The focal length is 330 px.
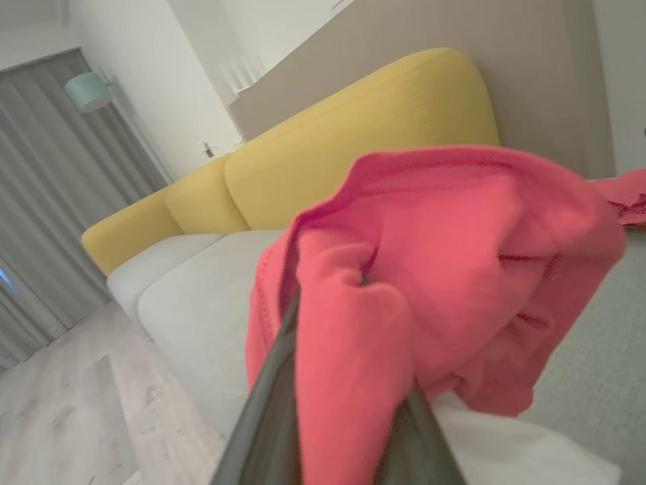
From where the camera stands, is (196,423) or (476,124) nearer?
(476,124)

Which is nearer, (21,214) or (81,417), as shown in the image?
(81,417)

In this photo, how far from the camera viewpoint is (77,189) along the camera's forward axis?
288.2 cm

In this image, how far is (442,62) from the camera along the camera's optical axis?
0.73 meters

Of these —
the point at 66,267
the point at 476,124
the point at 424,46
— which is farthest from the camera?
the point at 66,267

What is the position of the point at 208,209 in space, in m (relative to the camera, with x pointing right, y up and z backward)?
(-0.620, 0.179, -1.817)

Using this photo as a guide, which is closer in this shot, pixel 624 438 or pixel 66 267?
pixel 624 438

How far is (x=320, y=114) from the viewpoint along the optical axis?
3.054 ft

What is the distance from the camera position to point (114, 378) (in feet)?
5.10

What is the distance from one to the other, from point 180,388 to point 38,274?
2.36 metres

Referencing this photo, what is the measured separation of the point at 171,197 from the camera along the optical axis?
2281 millimetres

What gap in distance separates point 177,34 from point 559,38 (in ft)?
5.60

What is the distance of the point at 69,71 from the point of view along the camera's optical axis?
2870 mm

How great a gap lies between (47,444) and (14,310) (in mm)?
1890

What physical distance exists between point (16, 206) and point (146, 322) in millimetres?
2428

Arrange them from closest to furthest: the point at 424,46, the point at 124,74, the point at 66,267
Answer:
the point at 424,46
the point at 124,74
the point at 66,267

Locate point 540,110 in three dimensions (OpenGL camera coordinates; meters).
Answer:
(0.529, 0.321, -0.786)

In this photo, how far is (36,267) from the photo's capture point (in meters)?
2.71

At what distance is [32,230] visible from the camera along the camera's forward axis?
2.70m

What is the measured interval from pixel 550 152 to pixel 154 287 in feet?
4.54

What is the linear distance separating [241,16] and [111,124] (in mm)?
2022

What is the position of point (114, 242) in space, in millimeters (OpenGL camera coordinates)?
(-1460, -4, -2330)

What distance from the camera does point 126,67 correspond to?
7.859 ft
